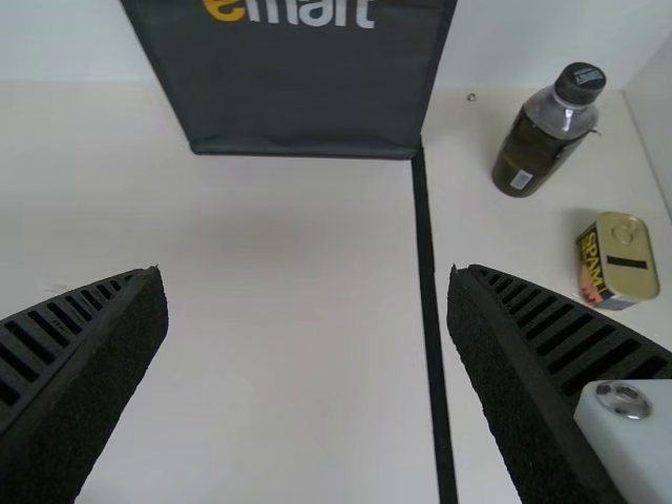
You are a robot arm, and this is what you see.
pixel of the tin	(618, 260)
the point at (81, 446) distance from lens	0.07 metres
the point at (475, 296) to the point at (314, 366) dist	0.35 metres
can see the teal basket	False
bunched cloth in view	False
